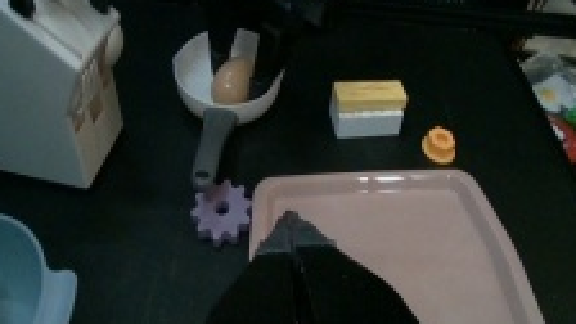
> If I crop a thin strip at a time from the right side, which of the yellow block at (371, 104) or the purple gear at (227, 212) stays in the picture longer?
the purple gear
> Going left to right through the image, is the yellow block at (371, 104) the first of the yellow block at (371, 104) and the egg at (232, 81) you would count?
no
> Should someone behind the camera, looking the same way, grab the white knife block at (50, 75) with their right or left hand if they want to reach across their body?
right
> Which way do you tap the purple gear at (227, 212), left or right in this view, to open the gap between it and the white knife block at (50, 75)?
right
> Suppose a toy car drives from the pink tray at (402, 255) straight to the photo's left side. Does it have to cross the middle of the photo?
yes
